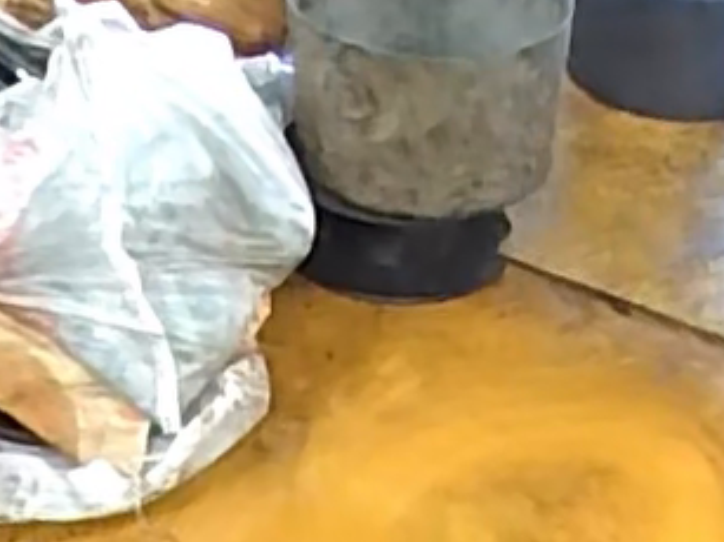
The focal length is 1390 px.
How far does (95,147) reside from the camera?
1.201m

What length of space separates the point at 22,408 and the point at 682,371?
61.3cm

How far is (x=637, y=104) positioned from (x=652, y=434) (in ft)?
1.990

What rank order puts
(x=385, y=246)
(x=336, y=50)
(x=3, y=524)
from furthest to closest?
1. (x=385, y=246)
2. (x=336, y=50)
3. (x=3, y=524)

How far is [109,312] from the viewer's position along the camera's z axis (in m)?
1.197

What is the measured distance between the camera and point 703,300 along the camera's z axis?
4.720 feet

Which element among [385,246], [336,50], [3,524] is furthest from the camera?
[385,246]

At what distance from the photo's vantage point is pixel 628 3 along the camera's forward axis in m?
1.661

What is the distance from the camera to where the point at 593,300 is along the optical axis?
1.441m

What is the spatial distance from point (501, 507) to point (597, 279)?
14.62 inches

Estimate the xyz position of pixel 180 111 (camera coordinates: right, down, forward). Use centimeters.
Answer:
(-16.2, -14.2, 125.3)

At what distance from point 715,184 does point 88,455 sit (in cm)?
82.6

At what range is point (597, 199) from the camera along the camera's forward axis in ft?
5.280

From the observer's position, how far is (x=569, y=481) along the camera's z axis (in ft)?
3.978

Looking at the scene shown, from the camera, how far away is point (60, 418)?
1193mm

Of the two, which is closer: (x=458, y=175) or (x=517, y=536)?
(x=517, y=536)

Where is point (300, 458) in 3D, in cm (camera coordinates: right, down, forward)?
(-5.4, 16.6, 124.1)

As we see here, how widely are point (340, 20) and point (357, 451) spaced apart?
0.470 m

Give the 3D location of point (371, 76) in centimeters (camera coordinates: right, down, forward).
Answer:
(0.9, -17.9, 128.1)

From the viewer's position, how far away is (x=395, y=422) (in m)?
1.281

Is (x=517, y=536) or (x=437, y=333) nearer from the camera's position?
(x=517, y=536)

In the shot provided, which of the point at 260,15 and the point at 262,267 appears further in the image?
the point at 260,15

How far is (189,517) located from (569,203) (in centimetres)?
62.5
